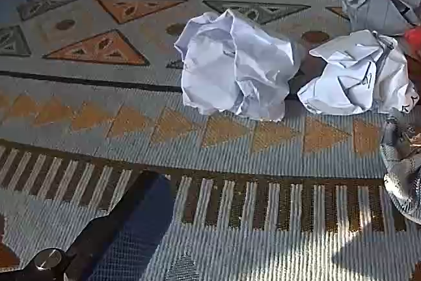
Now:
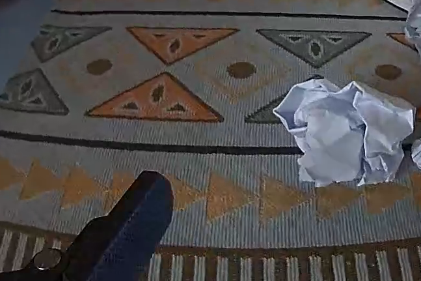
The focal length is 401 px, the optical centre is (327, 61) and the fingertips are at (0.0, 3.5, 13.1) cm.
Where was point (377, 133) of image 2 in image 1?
[249, 59]
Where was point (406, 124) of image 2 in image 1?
[284, 57]
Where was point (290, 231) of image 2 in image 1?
[173, 154]
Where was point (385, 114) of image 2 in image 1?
[262, 44]
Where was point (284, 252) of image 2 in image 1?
[161, 169]
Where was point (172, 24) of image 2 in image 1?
out of view
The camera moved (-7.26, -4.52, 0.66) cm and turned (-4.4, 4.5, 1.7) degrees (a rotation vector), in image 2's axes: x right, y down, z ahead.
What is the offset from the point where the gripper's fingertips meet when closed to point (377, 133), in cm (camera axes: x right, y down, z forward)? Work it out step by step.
Same point in image 1: (249, 59)
Lens distortion: small
Without the rotation = (249, 59) rotated by (4.4, -4.5, -1.7) degrees = (215, 31)
Disparity in x = 215 − 377 = -162 px
Pixels from centre = 215 − 327 = -112 px
Depth = (focal length × move right − pixels from centre × move ahead) ÷ disparity = (401 × (-7.26) − (-112) × 0.66) ÷ (-162) = (-2911.26 − (-73.92)) ÷ (-162) = -2837.34 ÷ (-162) = 17.5 cm
Right of the camera = (x − centre x) × depth ÷ focal length = (377 − 327) × 17.5 ÷ 401 = 2.2 cm
Down from the camera = (y − centre y) × depth ÷ focal length = (133 − 61) × 17.5 ÷ 401 = 3.1 cm
From the fingertips = (right, down, depth) − fingertips = (2.2, 3.1, 17.5) − (0.0, 3.5, 13.1) = (2.2, -0.4, 4.4) cm
If I closed now, would that point be between the fingertips? no
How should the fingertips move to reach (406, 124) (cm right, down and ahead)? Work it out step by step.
Same point in image 1: (284, 57)
Lens distortion: small
Without the rotation = (284, 57) rotated by (4.4, -4.5, -1.7) degrees = (251, 28)
Disparity in x = 251 − 406 = -155 px
Pixels from centre = 251 − 327 = -76 px
Depth = (focal length × move right − pixels from centre × move ahead) ÷ disparity = (401 × (-7.26) − (-76) × 0.66) ÷ (-155) = (-2911.26 − (-50.16)) ÷ (-155) = -2861.1 ÷ (-155) = 18.5 cm
Right of the camera = (x − centre x) × depth ÷ focal length = (406 − 327) × 18.5 ÷ 401 = 3.6 cm
Down from the camera = (y − centre y) × depth ÷ focal length = (124 − 61) × 18.5 ÷ 401 = 2.9 cm
From the fingertips = (right, down, depth) − fingertips = (3.6, 2.9, 18.5) − (0.0, 3.5, 13.1) = (3.6, -0.6, 5.4) cm
If I closed now, would that point be between the fingertips? no
